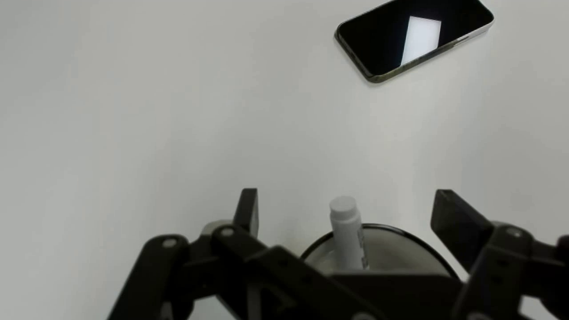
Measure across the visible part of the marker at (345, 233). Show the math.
Actual span ≈ 1.4 cm
Endpoints: (333, 236), (362, 231)
Span in pixels = sqrt((362 - 333)^2 + (236 - 231)^2) = 29 px
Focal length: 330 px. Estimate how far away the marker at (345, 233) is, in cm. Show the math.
Depth = focal length * actual span / span in pixels = 330 * 1.4 / 29 = 15.9 cm
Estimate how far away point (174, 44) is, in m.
0.33
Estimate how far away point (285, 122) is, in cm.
29.9
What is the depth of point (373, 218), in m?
0.27
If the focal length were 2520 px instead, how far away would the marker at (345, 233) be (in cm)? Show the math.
Depth = focal length * actual span / span in pixels = 2520 * 1.4 / 29 = 121.7 cm
